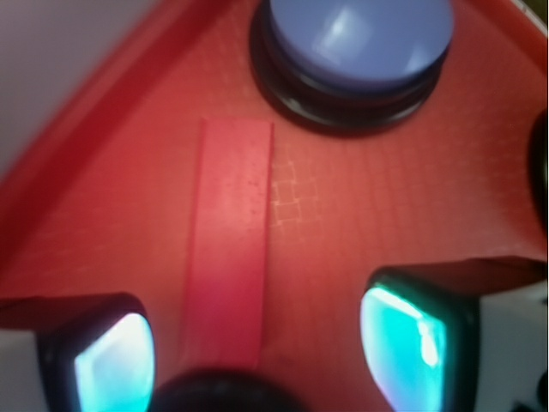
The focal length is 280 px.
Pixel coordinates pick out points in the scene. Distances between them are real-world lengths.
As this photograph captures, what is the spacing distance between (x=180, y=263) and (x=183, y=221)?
0.77 inches

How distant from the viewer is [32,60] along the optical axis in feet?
0.479

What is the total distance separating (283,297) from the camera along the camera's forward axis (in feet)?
0.423

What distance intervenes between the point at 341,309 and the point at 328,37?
0.372 ft

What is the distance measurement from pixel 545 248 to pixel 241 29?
0.198 meters

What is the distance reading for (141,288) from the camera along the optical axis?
0.431 feet

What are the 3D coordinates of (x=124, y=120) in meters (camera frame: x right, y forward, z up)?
(-0.070, 0.142, 0.046)

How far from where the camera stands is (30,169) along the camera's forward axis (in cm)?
12.6

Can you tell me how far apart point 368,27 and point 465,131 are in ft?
0.265

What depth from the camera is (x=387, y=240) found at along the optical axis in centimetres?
13.3

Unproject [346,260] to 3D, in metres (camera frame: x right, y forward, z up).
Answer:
(0.040, 0.132, -0.024)

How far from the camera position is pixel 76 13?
0.150 meters

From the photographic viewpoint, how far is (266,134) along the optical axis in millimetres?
125

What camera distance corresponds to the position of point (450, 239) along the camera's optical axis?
0.436 feet

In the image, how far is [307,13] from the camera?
10.2cm

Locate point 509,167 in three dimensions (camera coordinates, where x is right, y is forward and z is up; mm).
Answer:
(129, 136, 22)

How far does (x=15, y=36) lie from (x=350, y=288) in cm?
23.7

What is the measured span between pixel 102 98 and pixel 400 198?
0.152 metres
